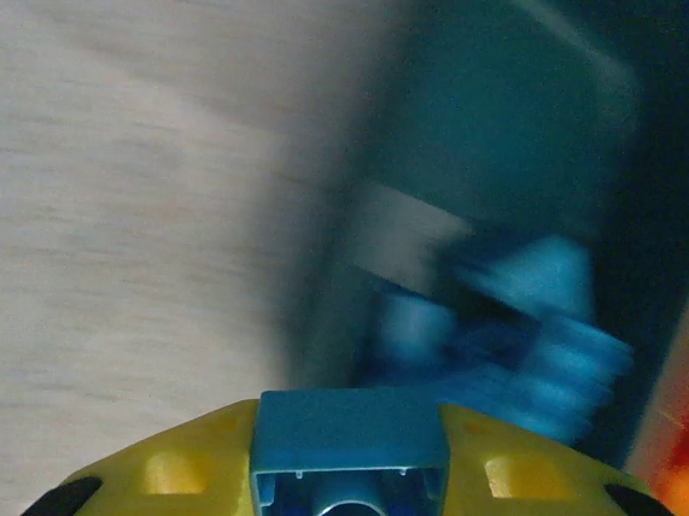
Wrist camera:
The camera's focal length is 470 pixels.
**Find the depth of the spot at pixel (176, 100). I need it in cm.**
Depth: 16.4 cm.

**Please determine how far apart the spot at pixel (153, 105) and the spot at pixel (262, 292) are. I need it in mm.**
Just about 79 mm.

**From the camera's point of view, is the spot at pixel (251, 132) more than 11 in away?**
nope

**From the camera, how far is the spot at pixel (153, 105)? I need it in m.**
The depth is 0.161 m.

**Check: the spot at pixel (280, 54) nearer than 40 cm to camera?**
yep

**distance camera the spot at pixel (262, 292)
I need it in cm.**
Approximately 19.0 cm.

